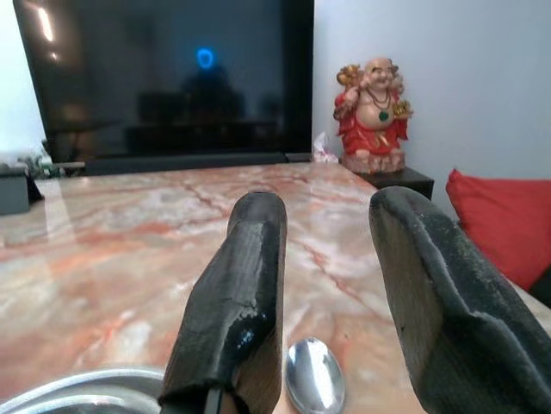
The range from the camera to the spot at pixel [102, 284] is 381 mm.
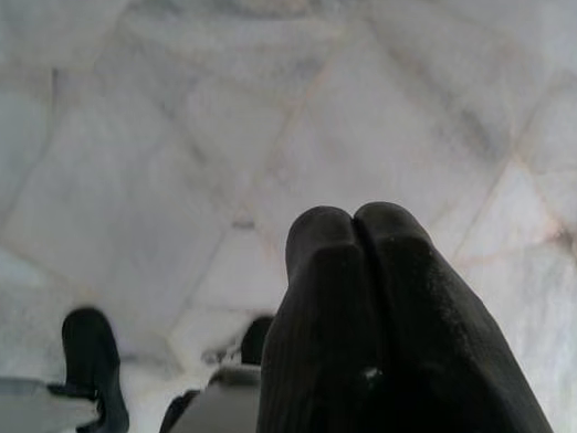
The range from the camera to the spot at pixel [405, 179] is 634 mm.
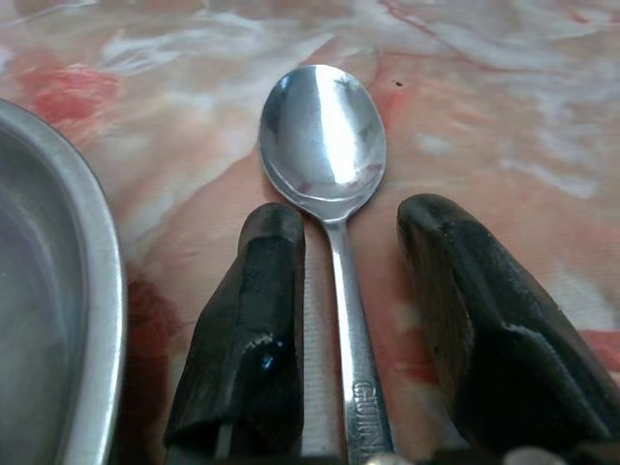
The range from the camera to the spot at pixel [243, 239] is 99 mm.
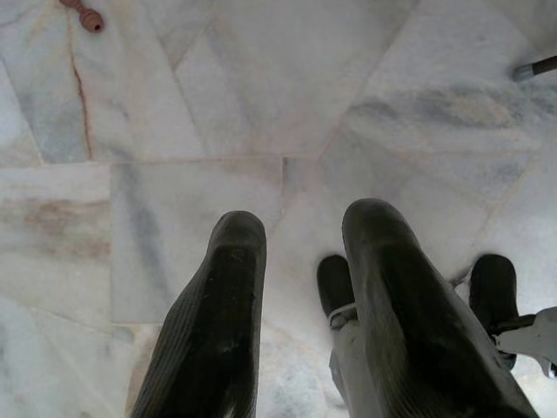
The range from the camera to the spot at pixel [365, 46] is 643 mm.
